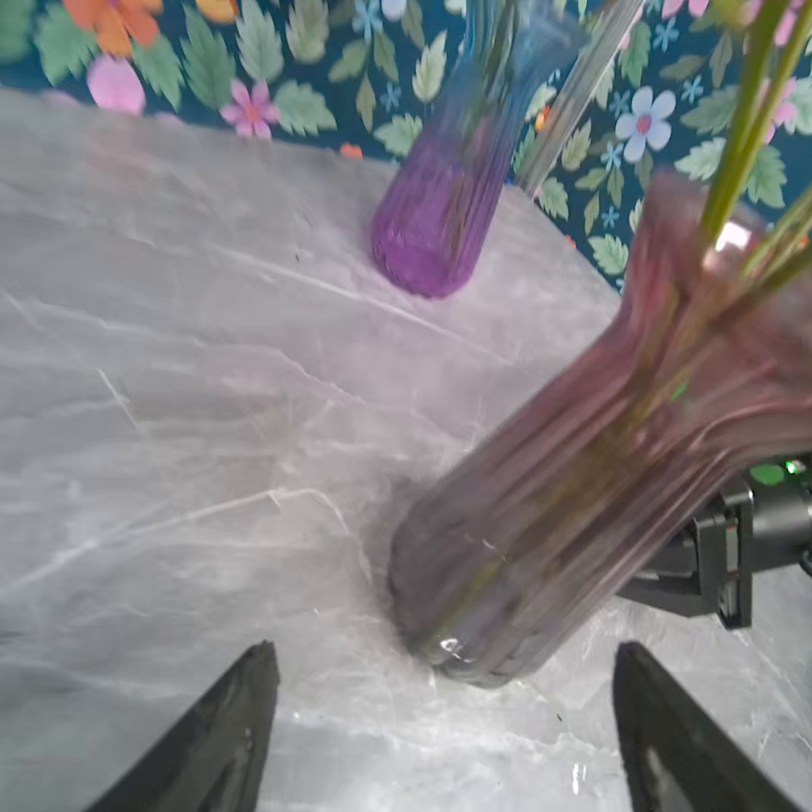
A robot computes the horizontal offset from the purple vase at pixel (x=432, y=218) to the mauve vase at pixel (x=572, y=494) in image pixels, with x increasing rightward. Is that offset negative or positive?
Positive
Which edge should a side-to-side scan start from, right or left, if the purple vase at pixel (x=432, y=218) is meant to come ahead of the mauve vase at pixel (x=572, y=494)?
Left
